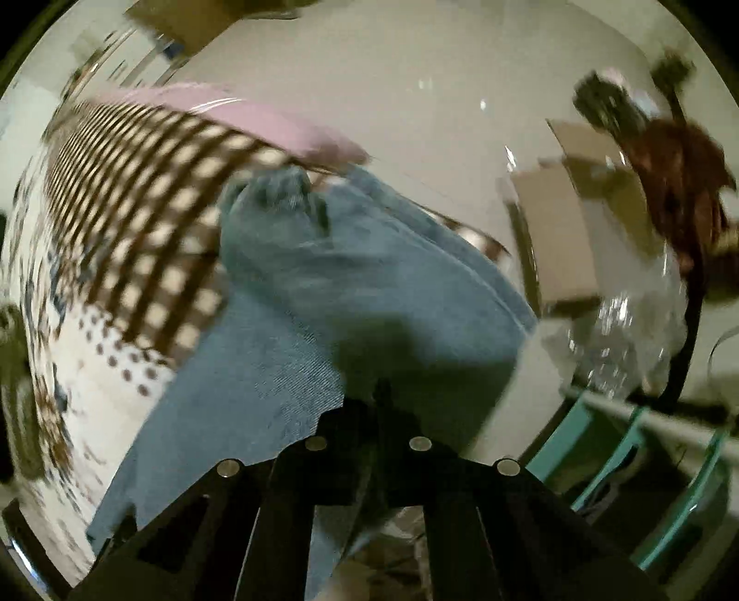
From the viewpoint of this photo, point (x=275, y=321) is 14cm away.
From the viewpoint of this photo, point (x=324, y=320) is 13cm away.
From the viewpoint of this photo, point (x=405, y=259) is 14cm away.
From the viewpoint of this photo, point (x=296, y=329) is 14cm away.
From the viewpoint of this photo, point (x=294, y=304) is 14cm away.
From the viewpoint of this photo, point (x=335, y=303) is 13cm away.
